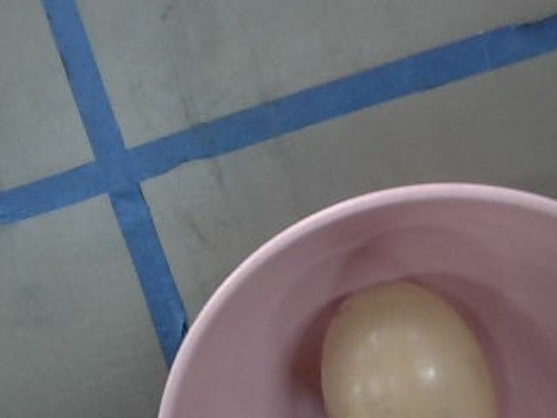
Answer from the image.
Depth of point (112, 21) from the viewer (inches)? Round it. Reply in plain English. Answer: The range from the camera to point (112, 21) is 9 inches.
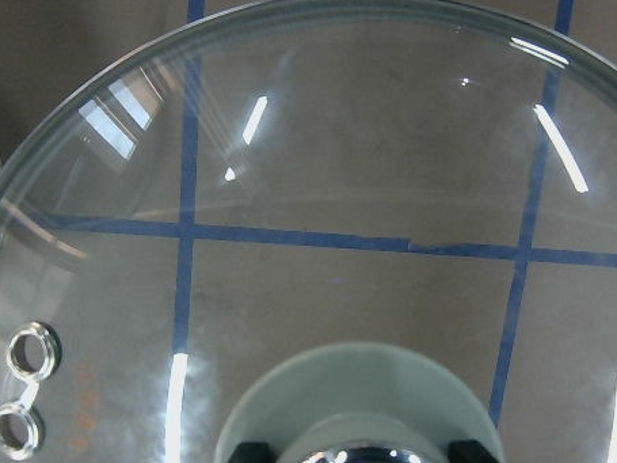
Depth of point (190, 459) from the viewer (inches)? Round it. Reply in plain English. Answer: The range from the camera to point (190, 459) is 9 inches.
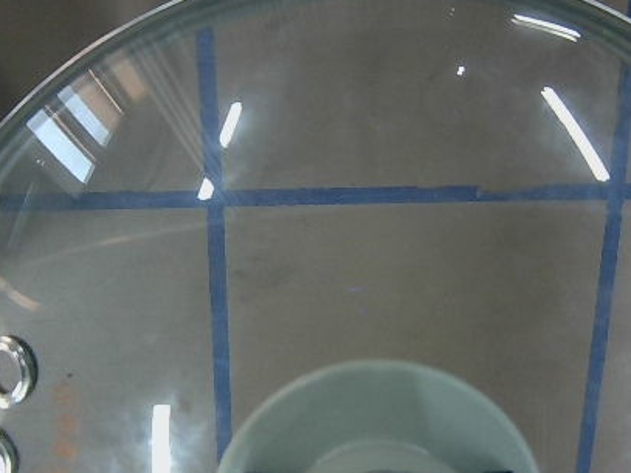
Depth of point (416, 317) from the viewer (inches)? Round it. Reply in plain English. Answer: The range from the camera to point (416, 317) is 17 inches.
